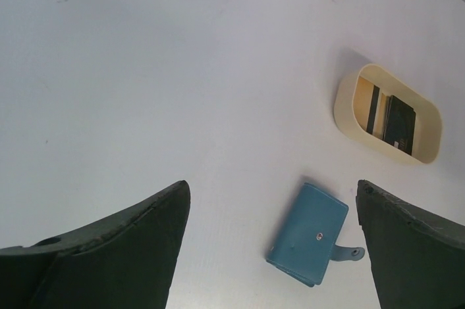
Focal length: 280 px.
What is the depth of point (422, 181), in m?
0.479
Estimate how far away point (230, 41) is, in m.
0.330
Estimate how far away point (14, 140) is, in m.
0.231
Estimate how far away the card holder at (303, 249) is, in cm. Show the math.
Physical size ≈ 11.0 cm
Edges: (298, 279), (343, 203)
Size in pixels = √((343 − 298)² + (279 − 203)²) = 88 px
Distance from the camera = focal length × physical size ÷ size in pixels = 280 × 11.0 ÷ 88 = 35.0 cm
